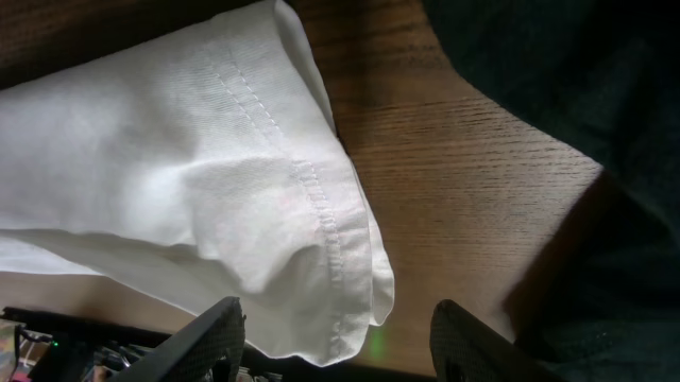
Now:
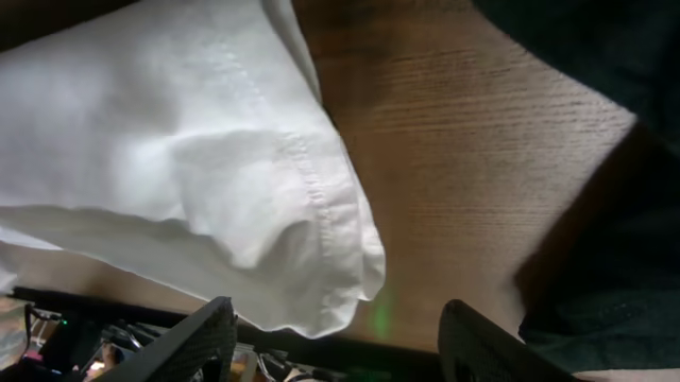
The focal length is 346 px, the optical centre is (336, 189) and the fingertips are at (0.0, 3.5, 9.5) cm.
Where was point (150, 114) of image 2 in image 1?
[165, 143]
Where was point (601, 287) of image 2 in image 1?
[583, 316]
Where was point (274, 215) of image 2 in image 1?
[284, 240]
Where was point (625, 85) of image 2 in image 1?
[588, 140]
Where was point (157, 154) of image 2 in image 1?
[169, 181]
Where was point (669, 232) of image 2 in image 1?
[640, 268]
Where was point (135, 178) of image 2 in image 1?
[145, 205]
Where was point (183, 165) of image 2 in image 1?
[195, 191]
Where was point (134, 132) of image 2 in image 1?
[147, 160]
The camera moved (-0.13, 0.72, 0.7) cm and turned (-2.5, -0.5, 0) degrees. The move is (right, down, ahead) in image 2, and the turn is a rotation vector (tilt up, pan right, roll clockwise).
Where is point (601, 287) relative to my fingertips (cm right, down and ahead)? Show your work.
Same point in image 1: (583, 316)
Lens distortion: small
Corrected for the turn = (583, 316) rotated by (2.5, 0.5, 0) degrees = (584, 300)
Shift in x = 584 - 601 = -17 px
Pixels from centre = 584 - 336 = 248 px
Depth = (focal length * move right - pixels from centre * move ahead) / shift = (346 * (-0.13) - 248 * 0.7) / (-17) = (-44.98 - 173.6) / (-17) = -218.58 / (-17) = 12.9 cm
Right of the camera = (x - centre x) * depth / focal length = (601 - 336) * 12.9 / 346 = 9.9 cm
Down from the camera = (y - centre y) * depth / focal length = (287 - 189) * 12.9 / 346 = 3.7 cm
Offset = (right, down, depth) - fingertips = (9.9, 3.7, 12.9) - (0.0, 3.5, 9.5) = (9.9, 0.2, 3.4) cm
If I closed now, would that point be between the fingertips? no
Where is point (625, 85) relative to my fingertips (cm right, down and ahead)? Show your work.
Same point in image 1: (588, 140)
Lens distortion: small
Corrected for the turn = (588, 140) rotated by (2.5, 0.5, 0) degrees = (594, 124)
Shift in y = 124 - 85 = 39 px
Pixels from centre = 124 - 189 = -65 px
Depth = (focal length * move down - pixels from centre * move ahead) / shift = (346 * 0.72 - (-65) * 0.7) / 39 = (249.12 - (-45.5)) / 39 = 294.62 / 39 = 7.6 cm
Right of the camera = (x - centre x) * depth / focal length = (625 - 336) * 7.6 / 346 = 6.3 cm
Down from the camera = (y - centre y) * depth / focal length = (85 - 189) * 7.6 / 346 = -2.3 cm
Offset = (right, down, depth) - fingertips = (6.3, -2.3, 7.6) - (0.0, 3.5, 9.5) = (6.3, -5.8, -1.9) cm
If I closed now, would that point be between the fingertips? no
